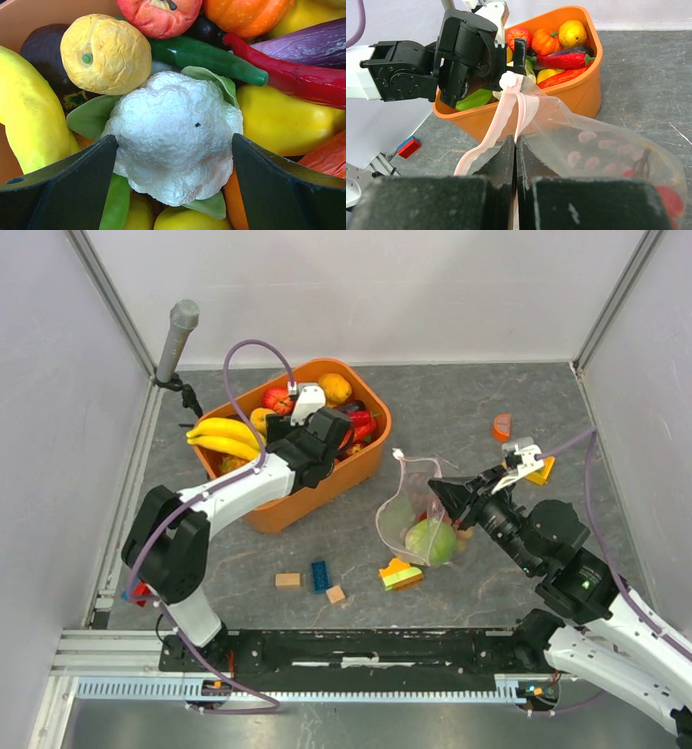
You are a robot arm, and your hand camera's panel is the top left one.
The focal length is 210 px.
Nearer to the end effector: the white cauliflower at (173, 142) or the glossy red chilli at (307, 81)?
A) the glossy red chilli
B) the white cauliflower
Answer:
B
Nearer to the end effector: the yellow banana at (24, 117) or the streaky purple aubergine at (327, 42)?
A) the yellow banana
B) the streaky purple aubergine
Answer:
A
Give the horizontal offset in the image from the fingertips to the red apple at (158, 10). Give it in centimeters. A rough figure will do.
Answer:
1 cm to the left.
